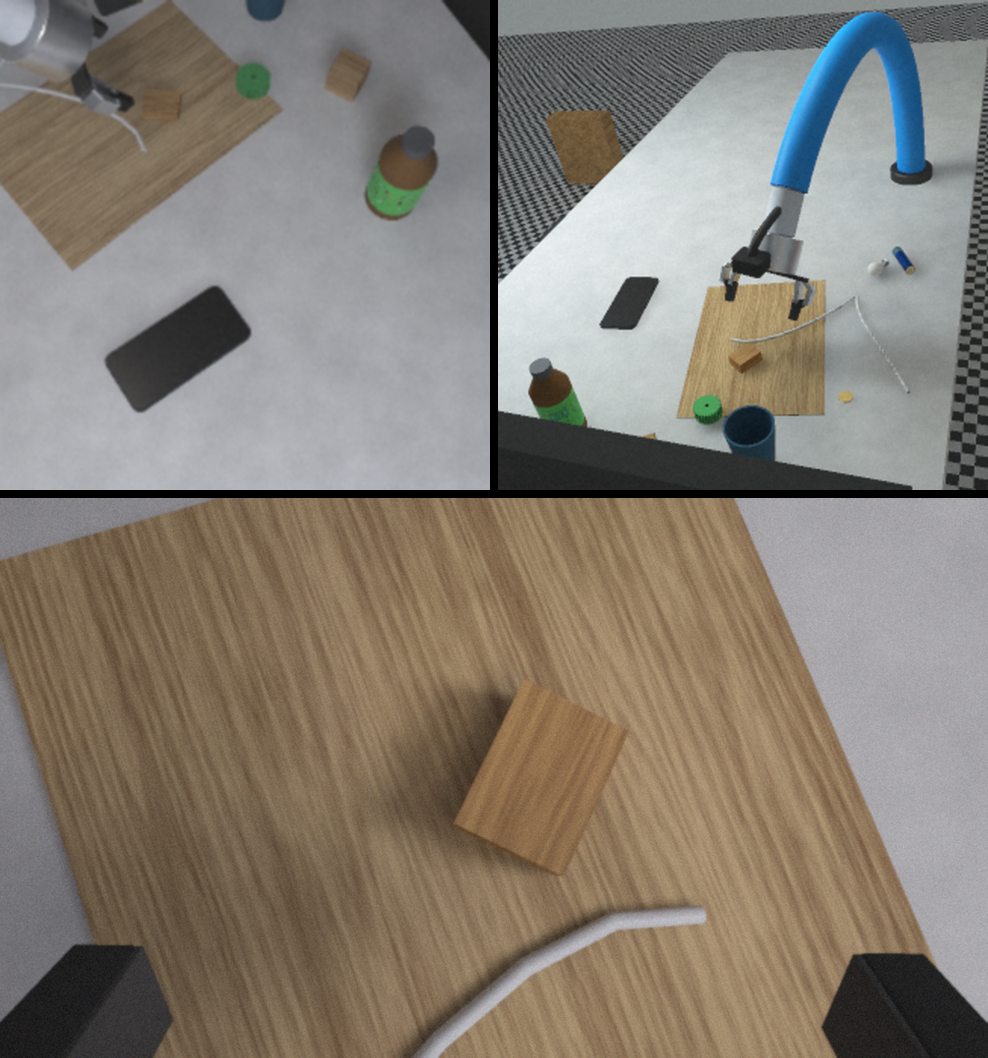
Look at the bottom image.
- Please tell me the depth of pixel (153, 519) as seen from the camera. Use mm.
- 171 millimetres
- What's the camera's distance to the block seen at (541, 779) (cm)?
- 15.3 centimetres
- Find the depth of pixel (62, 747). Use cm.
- 16.1 centimetres
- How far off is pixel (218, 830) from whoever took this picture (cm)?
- 16.2 centimetres
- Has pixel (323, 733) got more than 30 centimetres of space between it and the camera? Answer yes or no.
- no
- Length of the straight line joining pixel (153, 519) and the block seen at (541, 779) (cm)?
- 13.2 centimetres
